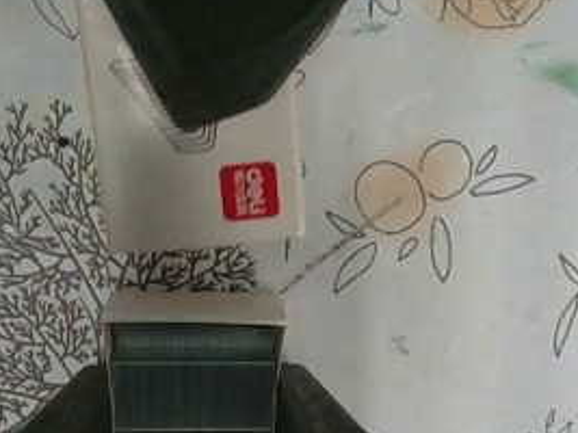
[request] Say the depth of the spot at pixel (336, 117). Answer in inches. Leave out the unit.
[reply] 5.6
[request] Q: distance between the spot at pixel (165, 421) and the spot at pixel (211, 284) in inches? Leave out the unit.
[reply] 1.0
[request] what is distance between the spot at pixel (408, 284) and the spot at pixel (336, 117)
Answer in inches. Leave out the unit.
[reply] 1.2
[request] So is the spot at pixel (514, 96) further from the camera than 4 in, would you say?
[reply] yes
[request] How far does the camera sit from the spot at pixel (408, 284) in inches? Leave out the unit.
[reply] 5.8
